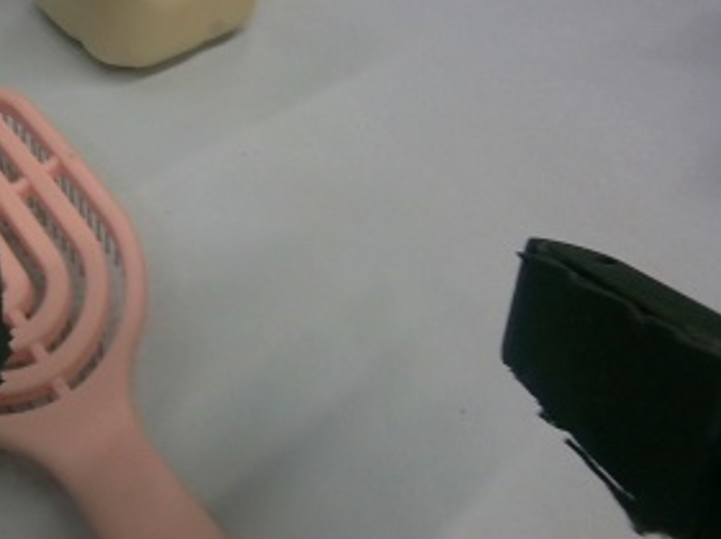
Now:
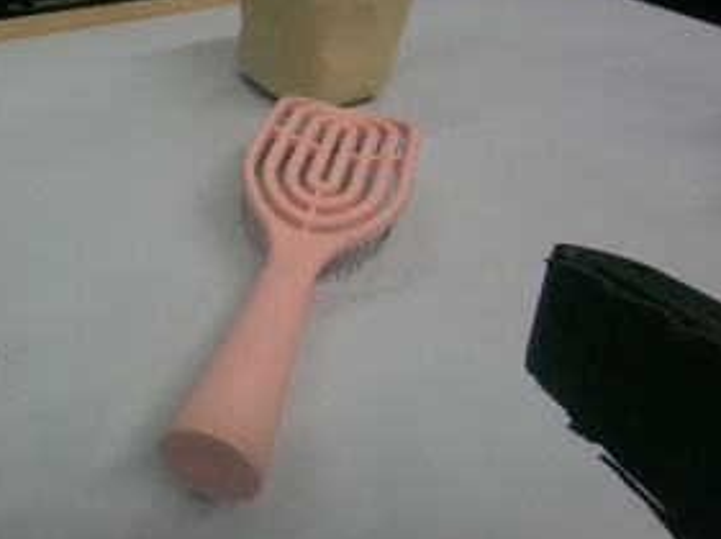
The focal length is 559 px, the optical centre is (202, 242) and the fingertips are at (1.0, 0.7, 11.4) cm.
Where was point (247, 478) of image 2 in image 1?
out of view
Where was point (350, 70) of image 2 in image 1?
[187, 3]
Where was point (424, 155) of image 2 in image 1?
[305, 133]
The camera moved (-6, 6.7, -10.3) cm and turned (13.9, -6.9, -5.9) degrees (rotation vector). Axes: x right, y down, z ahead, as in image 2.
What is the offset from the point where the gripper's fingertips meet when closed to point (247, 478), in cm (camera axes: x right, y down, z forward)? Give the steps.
Match in image 1: out of view, so can't triangulate
Estimated depth ≈ 15.0 cm
Right of the camera = (x - centre x) * depth / focal length = (247 - 202) * 15.0 / 559 = 1.2 cm
Down from the camera = (y - centre y) * depth / focal length = (478 - 242) * 15.0 / 559 = 6.3 cm
From the fingertips = (right, down, depth) - fingertips = (1.2, 6.3, 15.0) - (1.0, 0.7, 11.4) = (0.2, 5.6, 3.6) cm
Would closing now pinch that exact spot? no
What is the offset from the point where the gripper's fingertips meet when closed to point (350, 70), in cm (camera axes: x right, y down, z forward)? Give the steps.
Match in image 1: (187, 3)
Lens distortion: small
Corrected for the turn = (187, 3) rotated by (-13.9, 6.9, 5.9) degrees = (270, 153)
Disparity in y = 153 - 70 = 83 px
Pixels from centre = 153 - 242 = -89 px
Depth = (focal length * move down - pixels from centre * move ahead) / disparity = (559 * 6.7 - (-89) * (-10.3)) / 83 = (3745.3 - 916.7) / 83 = 2828.6 / 83 = 34.1 cm
Right of the camera = (x - centre x) * depth / focal length = (350 - 202) * 34.1 / 559 = 9.0 cm
Down from the camera = (y - centre y) * depth / focal length = (70 - 242) * 34.1 / 559 = -10.5 cm
From the fingertips = (right, down, depth) - fingertips = (9.0, -10.5, 34.1) - (1.0, 0.7, 11.4) = (8.0, -11.2, 22.7) cm
Would closing now pinch that exact spot? no
